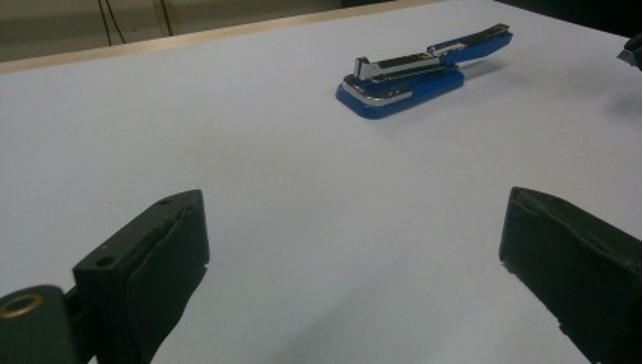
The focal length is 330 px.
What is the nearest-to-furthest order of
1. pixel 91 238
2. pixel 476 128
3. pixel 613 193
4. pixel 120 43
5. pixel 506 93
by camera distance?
pixel 91 238 → pixel 613 193 → pixel 476 128 → pixel 506 93 → pixel 120 43

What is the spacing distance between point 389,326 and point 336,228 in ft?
0.201

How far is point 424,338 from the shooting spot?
14.8 centimetres

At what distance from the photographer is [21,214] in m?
0.188

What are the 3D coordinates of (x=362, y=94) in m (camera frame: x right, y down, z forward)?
(0.036, -0.074, 0.279)

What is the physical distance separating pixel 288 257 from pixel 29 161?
0.638 feet

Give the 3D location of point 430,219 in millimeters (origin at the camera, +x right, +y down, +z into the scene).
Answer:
(68, 23, 201)

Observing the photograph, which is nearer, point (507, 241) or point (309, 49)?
point (507, 241)

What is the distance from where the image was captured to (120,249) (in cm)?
6.3

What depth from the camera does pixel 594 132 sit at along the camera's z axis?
0.927ft

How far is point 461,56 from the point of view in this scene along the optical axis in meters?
0.328

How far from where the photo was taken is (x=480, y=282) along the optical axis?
17.0cm

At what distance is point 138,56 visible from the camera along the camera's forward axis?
0.353 meters

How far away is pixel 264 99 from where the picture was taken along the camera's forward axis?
0.974 ft

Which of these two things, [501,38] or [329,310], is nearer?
[329,310]

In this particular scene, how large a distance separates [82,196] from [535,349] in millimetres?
258

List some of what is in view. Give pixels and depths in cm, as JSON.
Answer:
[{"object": "stapler", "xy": [420, 72], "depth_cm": 30.4}]

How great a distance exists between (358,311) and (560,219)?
10.6 cm
